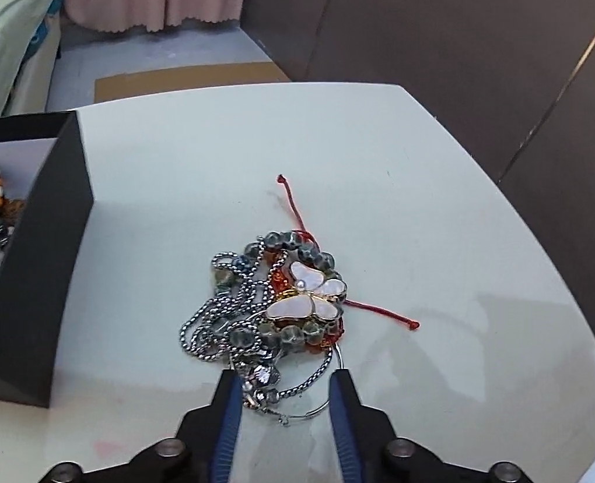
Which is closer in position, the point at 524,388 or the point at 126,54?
the point at 524,388

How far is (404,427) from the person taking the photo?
0.443ft

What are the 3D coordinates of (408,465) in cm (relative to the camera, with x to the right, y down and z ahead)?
(2.5, 4.8, 6.5)

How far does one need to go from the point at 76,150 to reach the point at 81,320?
0.251ft

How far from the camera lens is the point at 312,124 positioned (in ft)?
0.836

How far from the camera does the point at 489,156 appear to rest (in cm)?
60.4

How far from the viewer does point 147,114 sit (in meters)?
0.227

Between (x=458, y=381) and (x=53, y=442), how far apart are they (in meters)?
0.184

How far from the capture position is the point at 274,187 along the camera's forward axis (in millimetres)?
206

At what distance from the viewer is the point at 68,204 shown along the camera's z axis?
0.134 m

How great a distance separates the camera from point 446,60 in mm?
633

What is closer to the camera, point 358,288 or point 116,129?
point 358,288

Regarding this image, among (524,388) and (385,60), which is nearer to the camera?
(524,388)

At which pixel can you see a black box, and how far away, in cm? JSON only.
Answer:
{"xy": [30, 267], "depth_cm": 9.9}

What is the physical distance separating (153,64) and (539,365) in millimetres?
1385

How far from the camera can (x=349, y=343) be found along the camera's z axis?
0.511ft

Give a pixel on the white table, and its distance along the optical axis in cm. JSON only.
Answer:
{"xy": [397, 174], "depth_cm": 24.1}

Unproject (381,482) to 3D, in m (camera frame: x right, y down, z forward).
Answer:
(0.019, 0.052, 0.064)

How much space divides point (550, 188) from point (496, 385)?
1.653ft
